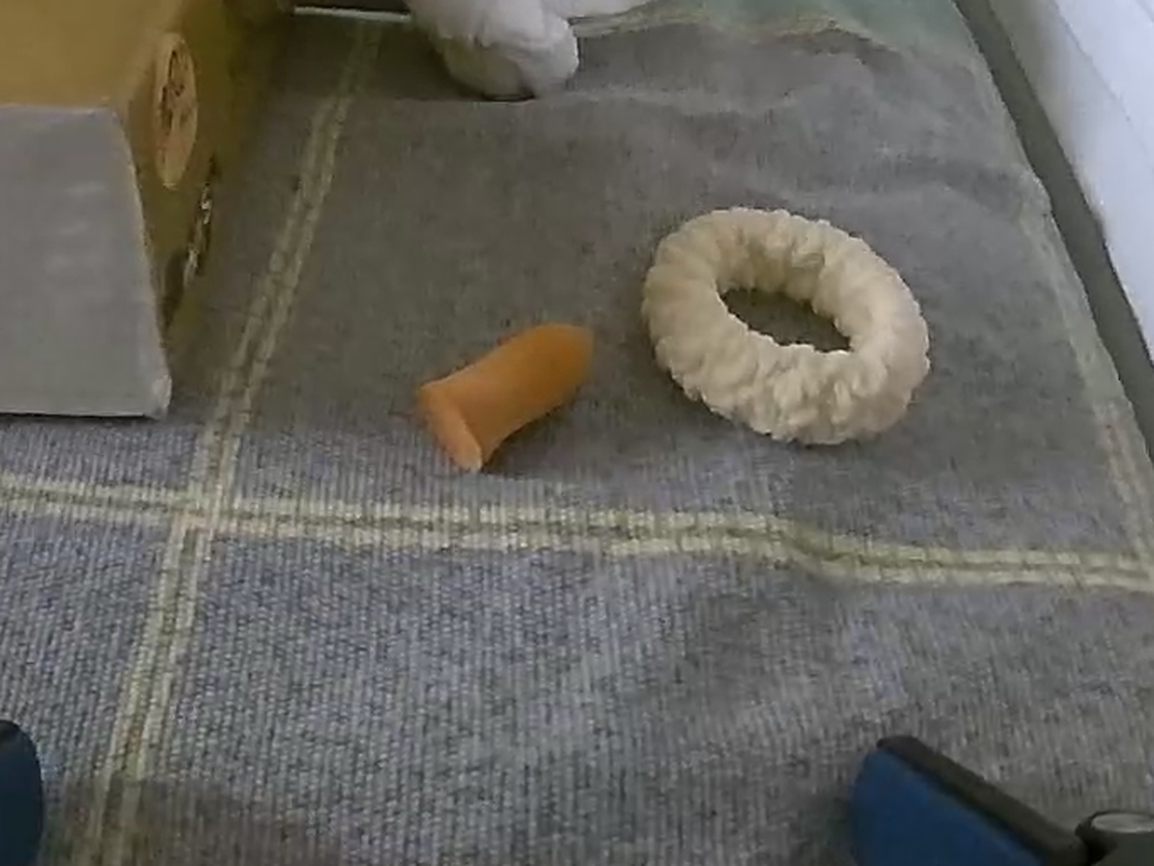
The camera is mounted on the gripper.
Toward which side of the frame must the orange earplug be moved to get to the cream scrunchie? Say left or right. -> right
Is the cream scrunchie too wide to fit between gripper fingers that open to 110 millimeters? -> nope
